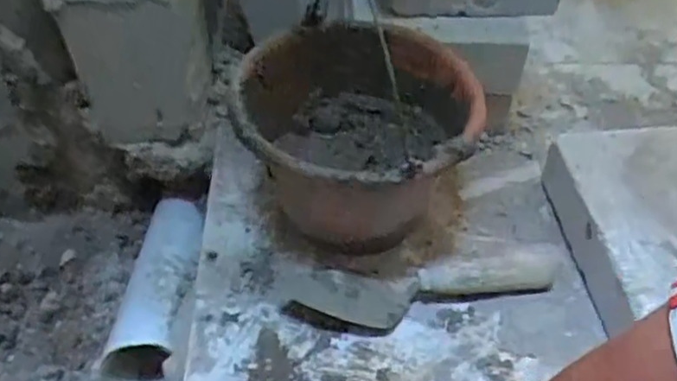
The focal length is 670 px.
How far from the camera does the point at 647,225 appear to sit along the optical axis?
0.644m

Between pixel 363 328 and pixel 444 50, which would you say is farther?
pixel 444 50

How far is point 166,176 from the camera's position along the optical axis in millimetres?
889

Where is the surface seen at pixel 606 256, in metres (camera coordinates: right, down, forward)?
(0.268, 0.066, 0.656)

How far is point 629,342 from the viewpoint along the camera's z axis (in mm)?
318

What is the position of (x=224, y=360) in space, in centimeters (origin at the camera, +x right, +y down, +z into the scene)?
(-10.5, 15.8, 62.8)

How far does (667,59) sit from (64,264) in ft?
3.021

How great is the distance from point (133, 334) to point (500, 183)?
445mm

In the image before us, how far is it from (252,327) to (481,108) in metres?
0.403

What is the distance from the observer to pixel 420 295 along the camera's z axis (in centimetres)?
66.6

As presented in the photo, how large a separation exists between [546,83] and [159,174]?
55.0 centimetres

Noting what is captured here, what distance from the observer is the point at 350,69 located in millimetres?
751

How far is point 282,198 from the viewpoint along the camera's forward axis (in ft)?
2.443

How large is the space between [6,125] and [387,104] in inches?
18.05

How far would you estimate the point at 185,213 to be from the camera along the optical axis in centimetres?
87.4

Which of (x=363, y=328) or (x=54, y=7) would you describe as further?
(x=54, y=7)

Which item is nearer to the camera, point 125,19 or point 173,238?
point 125,19

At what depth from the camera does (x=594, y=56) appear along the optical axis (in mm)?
982

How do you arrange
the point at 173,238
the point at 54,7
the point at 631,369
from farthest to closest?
1. the point at 173,238
2. the point at 54,7
3. the point at 631,369

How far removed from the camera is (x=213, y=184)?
82.2 centimetres

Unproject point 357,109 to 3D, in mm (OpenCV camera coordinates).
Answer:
(22, -91, 759)

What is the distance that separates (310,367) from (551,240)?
1.011 feet

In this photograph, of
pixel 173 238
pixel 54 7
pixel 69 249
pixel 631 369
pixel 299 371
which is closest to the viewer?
pixel 631 369
